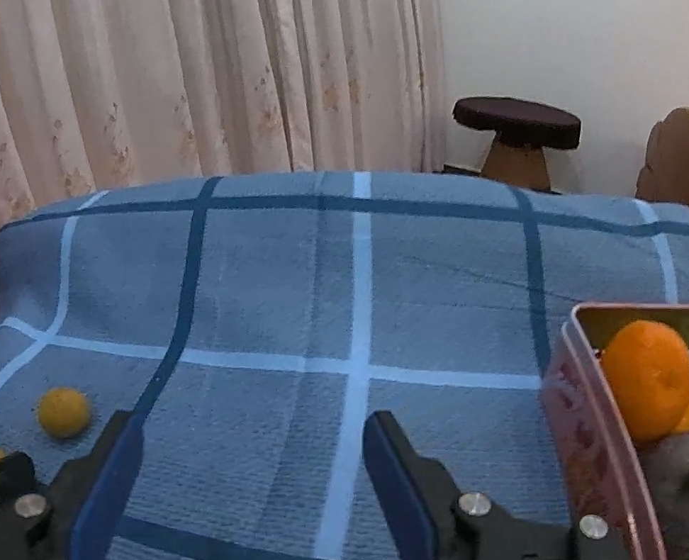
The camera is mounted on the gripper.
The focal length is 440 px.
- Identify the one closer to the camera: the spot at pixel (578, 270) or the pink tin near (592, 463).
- That's the pink tin near (592, 463).
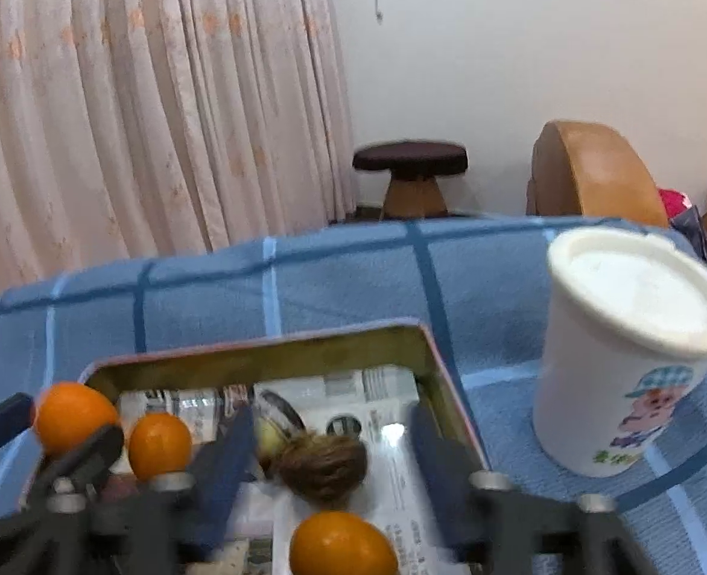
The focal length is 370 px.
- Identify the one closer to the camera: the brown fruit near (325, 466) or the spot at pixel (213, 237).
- That's the brown fruit near (325, 466).
